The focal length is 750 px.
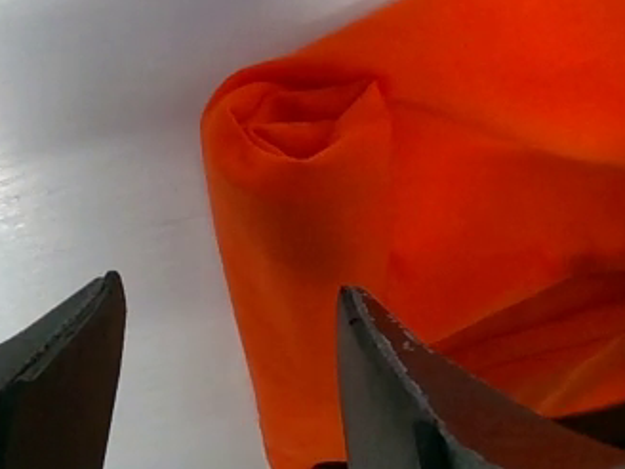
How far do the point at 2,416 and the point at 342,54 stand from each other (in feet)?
0.475

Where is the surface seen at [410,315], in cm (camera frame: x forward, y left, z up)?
(24.3, -3.1, -2.6)

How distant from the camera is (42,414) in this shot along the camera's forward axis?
9.4 cm

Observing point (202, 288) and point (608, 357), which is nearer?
point (202, 288)

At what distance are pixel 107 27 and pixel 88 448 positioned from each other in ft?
0.351

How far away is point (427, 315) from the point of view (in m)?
0.245

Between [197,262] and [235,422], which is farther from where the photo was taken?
[235,422]

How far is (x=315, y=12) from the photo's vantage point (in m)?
0.195

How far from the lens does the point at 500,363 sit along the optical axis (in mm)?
263

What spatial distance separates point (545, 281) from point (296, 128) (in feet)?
0.361

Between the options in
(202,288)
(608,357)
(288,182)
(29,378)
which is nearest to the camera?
(29,378)

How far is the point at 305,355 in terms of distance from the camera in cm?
21.3

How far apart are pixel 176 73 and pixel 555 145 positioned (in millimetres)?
117

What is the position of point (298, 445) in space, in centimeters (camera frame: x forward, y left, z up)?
(23.7, 0.5, -6.6)

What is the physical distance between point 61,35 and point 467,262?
14.1 cm

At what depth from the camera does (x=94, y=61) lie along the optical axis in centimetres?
18.4

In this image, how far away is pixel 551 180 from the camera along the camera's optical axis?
0.788 feet

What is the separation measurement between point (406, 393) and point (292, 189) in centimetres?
9.6

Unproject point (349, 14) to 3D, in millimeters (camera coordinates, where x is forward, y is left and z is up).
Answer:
(199, -10, 59)

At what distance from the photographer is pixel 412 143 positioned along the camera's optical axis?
0.724 feet

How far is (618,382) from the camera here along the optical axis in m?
0.275

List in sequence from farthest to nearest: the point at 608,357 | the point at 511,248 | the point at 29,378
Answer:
the point at 608,357, the point at 511,248, the point at 29,378

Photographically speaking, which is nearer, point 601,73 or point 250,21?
point 250,21
